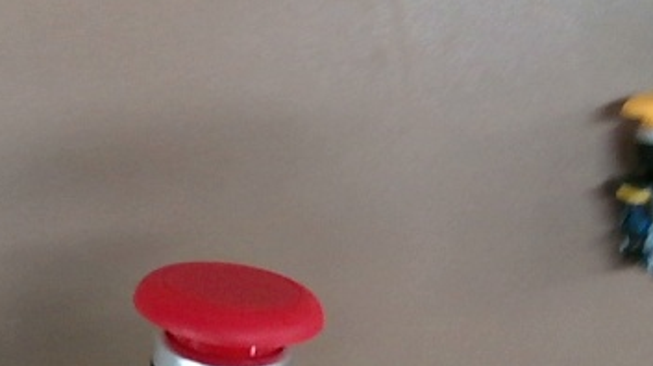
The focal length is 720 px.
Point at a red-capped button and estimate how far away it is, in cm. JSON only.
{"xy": [226, 313], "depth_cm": 13.9}
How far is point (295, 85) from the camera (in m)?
0.318
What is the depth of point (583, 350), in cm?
34.0
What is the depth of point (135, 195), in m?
0.329
